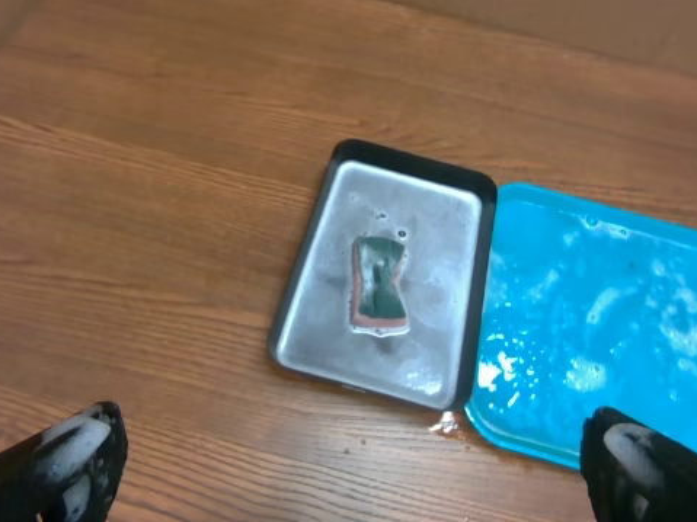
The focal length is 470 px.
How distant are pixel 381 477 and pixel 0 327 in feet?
1.23

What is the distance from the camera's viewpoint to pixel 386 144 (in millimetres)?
582

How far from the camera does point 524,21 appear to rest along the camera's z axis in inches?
27.41

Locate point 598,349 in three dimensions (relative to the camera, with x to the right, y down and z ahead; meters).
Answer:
(0.258, 0.092, 0.482)

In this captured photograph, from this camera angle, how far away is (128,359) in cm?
43.7

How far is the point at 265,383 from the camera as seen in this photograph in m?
0.44

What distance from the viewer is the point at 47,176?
515 mm

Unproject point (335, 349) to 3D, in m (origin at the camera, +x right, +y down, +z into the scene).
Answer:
(-0.013, 0.085, 0.453)

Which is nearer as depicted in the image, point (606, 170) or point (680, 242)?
point (680, 242)

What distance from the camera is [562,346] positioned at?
48.0cm

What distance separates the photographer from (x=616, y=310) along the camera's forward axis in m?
0.50

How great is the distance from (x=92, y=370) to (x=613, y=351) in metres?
0.51

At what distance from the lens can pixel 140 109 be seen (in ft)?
1.87

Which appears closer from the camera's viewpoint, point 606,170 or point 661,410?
point 661,410

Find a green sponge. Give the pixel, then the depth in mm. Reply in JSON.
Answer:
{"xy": [380, 282], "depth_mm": 467}

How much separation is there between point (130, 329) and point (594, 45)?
29.16 inches

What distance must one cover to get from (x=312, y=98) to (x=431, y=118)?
0.510ft

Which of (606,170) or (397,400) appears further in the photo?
(606,170)
